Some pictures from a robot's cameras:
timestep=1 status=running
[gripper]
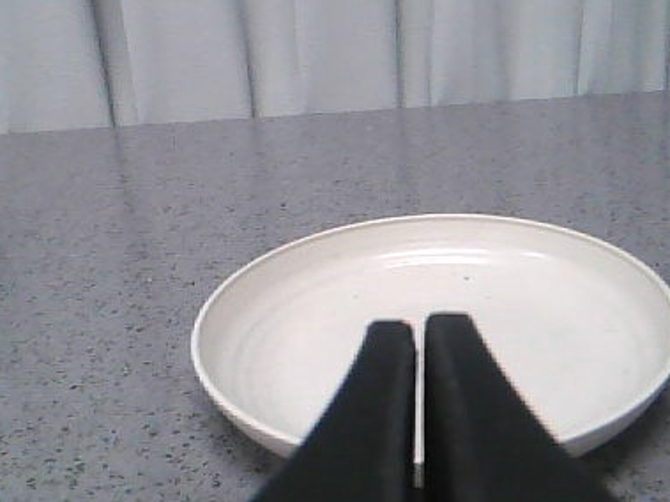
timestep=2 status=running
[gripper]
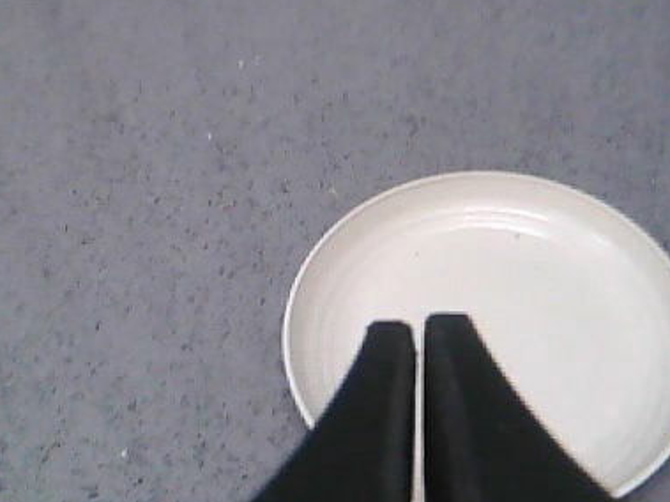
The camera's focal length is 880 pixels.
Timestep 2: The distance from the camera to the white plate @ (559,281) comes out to 46 cm.
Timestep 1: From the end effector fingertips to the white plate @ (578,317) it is 28 cm.
